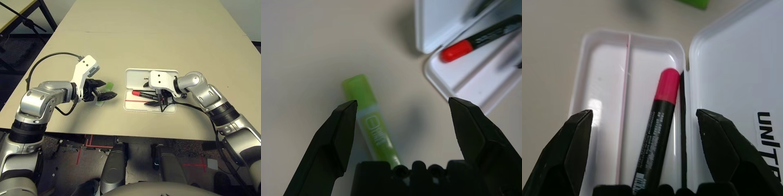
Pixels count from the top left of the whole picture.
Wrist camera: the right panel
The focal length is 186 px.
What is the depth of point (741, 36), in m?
0.13
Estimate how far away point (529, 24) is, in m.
0.17
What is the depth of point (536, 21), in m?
0.17
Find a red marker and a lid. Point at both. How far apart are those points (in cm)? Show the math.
Red marker: pixel (659, 129), depth: about 13.6 cm
Lid: pixel (736, 86), depth: about 12.7 cm
Gap across the image: about 6.0 cm
Depth gap = 13.6 - 12.7 = 0.9 cm
Straight-line distance = sqrt(gap across the image^2 + depth gap^2) = sqrt(6.0^2 + 0.9^2) = 6.1 cm
